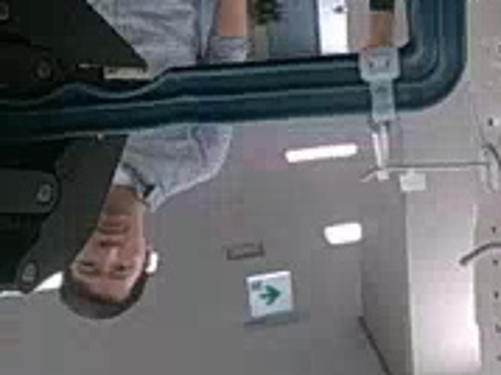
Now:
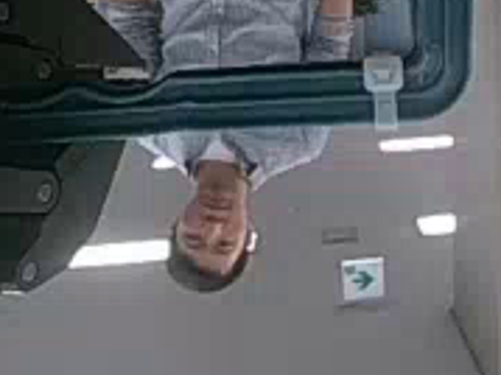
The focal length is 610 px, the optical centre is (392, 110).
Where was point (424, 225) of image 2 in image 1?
[331, 235]
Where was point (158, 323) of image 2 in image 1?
[51, 356]
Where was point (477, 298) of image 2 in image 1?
[384, 305]
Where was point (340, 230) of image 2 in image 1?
[246, 245]
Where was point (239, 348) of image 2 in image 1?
out of view
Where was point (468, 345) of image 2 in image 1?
[378, 352]
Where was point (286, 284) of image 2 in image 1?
[191, 304]
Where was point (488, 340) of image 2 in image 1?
[396, 345]
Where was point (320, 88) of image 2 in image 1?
moved
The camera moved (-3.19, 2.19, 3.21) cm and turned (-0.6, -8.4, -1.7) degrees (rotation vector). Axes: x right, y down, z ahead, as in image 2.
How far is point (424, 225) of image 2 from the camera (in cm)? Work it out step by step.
Match in image 1: (331, 235)
Lens distortion: small
With the camera's turn undone = (331, 235) rotated by (0.6, 8.4, 1.7) degrees = (417, 227)
Disparity in x = 417 - 424 = -7 px, too small to triangulate
Estimated depth ~ 301.9 cm
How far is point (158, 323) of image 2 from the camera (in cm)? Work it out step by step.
Match in image 1: (51, 356)
Lens distortion: small
With the camera's turn undone = (51, 356) rotated by (0.6, 8.4, 1.7) degrees = (155, 324)
Disparity in x = 155 - 158 = -3 px, too small to triangulate
Estimated depth ~ 275.5 cm
